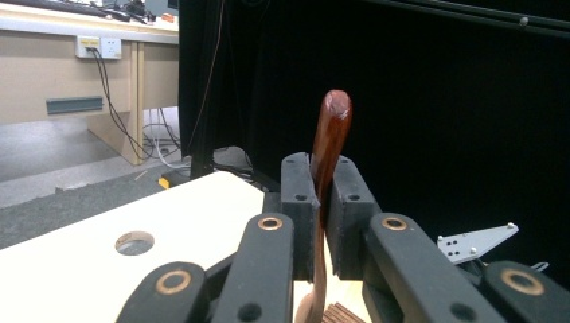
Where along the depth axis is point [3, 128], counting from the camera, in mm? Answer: 1661 millimetres
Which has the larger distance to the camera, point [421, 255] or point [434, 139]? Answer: point [434, 139]
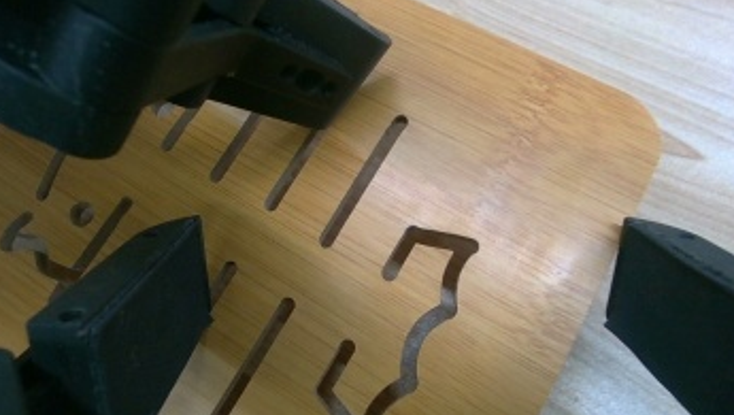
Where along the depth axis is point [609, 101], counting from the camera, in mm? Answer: 94 millimetres
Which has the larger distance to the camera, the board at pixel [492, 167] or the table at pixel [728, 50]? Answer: the table
